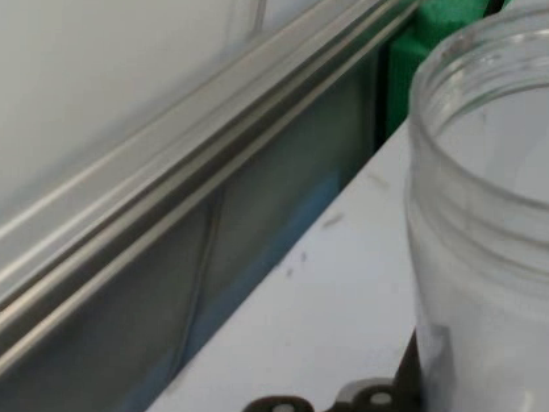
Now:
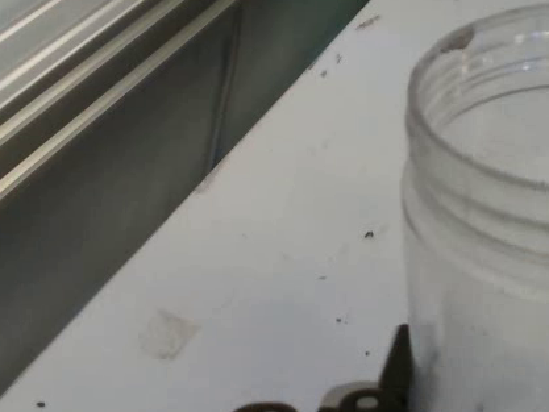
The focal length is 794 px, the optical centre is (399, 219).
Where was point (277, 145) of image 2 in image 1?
[242, 346]
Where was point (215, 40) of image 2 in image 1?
[199, 209]
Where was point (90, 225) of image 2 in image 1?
[70, 389]
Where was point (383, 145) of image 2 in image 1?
[339, 346]
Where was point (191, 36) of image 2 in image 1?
[174, 220]
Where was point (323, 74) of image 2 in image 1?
[288, 273]
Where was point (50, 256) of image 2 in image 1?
out of view
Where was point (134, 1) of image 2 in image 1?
[123, 197]
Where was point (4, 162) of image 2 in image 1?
out of view
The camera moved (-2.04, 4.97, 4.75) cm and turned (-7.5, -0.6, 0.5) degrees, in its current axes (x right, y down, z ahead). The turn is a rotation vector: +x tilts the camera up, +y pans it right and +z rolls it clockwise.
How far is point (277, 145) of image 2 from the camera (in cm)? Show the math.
In image 1: (242, 346)
Lens distortion: small
Without the rotation = (242, 346) rotated by (7.5, 0.6, -0.5) degrees = (253, 242)
Shift in y = 242 − 145 = 97 px
Pixels from centre = 242 − 219 = 23 px
Depth = (focal length × move down − pixels from centre × move ahead) / shift = (794 × 4.97 − 23 × 4.75) / 97 = (3946.18 − 109.25) / 97 = 3836.93 / 97 = 39.6 cm
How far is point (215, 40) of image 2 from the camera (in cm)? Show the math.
In image 1: (199, 209)
Lens distortion: small
Without the rotation = (199, 209) rotated by (7.5, 0.6, -0.5) degrees = (205, 106)
Shift in y = 106 − 40 = 66 px
Pixels from centre = 106 − 219 = -113 px
Depth = (focal length × move down − pixels from centre × move ahead) / shift = (794 × 4.97 − (-113) × 4.75) / 66 = (3946.18 − (-536.75)) / 66 = 4482.93 / 66 = 67.9 cm
